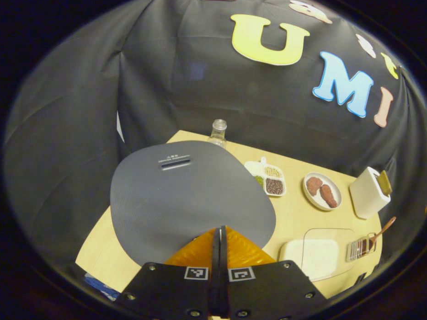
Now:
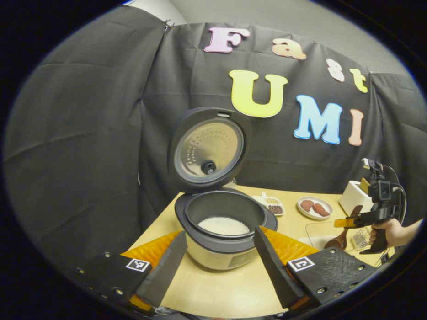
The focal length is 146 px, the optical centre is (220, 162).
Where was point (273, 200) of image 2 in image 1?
[274, 171]
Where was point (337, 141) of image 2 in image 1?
[362, 114]
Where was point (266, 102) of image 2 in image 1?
[279, 49]
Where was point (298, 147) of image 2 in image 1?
[315, 109]
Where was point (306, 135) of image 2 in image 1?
[329, 96]
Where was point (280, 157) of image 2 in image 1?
[291, 117]
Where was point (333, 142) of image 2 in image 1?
[359, 114]
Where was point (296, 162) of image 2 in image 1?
[310, 126]
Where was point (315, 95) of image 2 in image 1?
[343, 57]
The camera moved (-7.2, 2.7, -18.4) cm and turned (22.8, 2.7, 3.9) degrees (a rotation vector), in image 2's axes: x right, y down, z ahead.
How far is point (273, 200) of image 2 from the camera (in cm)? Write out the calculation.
In image 1: (274, 171)
Lens distortion: too large to triangulate
Depth: about 72.2 cm
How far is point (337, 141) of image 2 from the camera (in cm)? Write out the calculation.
In image 1: (362, 114)
Lens distortion: too large to triangulate
Depth: about 78.7 cm
